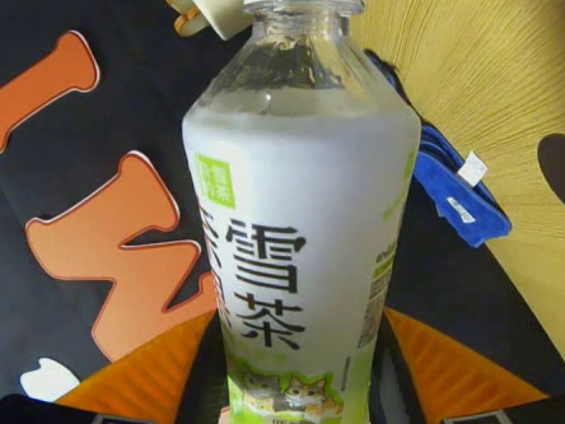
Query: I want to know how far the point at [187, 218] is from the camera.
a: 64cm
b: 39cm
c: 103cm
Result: a
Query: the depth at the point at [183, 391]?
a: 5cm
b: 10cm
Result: b
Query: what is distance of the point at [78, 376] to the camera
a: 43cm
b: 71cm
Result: b
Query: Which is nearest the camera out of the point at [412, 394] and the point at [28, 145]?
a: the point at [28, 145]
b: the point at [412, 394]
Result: b
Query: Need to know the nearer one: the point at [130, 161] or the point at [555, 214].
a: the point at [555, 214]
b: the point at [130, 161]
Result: a
